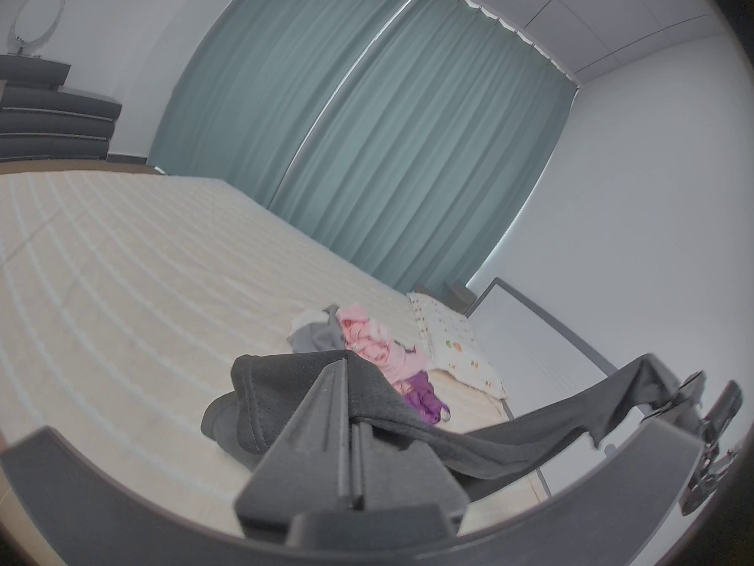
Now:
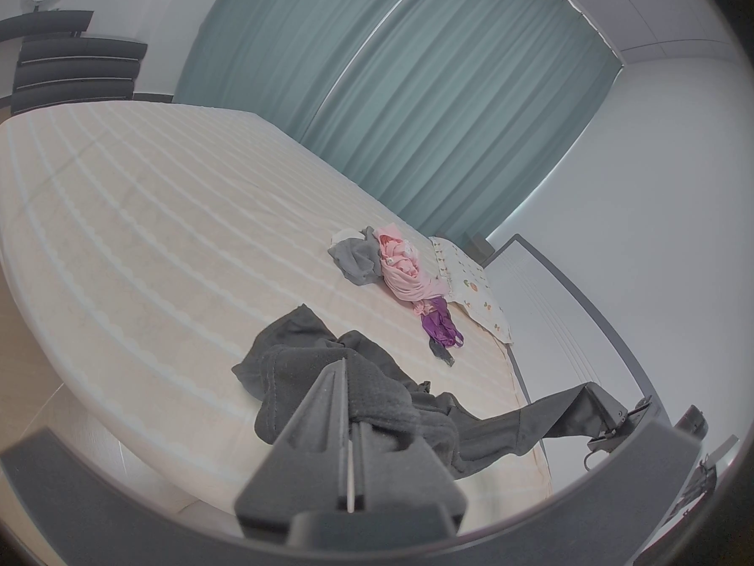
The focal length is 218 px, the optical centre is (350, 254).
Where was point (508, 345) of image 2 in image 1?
[503, 400]
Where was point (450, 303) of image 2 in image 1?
[433, 372]
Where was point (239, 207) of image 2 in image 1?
[185, 299]
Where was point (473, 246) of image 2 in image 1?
[454, 296]
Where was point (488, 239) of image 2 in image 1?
[468, 285]
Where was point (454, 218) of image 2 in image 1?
[431, 268]
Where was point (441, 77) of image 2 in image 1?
[402, 131]
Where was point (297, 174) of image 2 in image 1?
[258, 247]
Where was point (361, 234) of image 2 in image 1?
[325, 314]
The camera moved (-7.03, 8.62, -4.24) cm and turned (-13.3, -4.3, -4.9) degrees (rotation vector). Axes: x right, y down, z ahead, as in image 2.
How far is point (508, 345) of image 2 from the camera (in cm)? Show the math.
Match in image 1: (503, 400)
Lens distortion: too large to triangulate
Depth by eye ~ 87.3 cm
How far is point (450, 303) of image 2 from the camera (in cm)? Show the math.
Match in image 1: (433, 372)
Lens distortion: too large to triangulate
Depth by eye ~ 85.7 cm
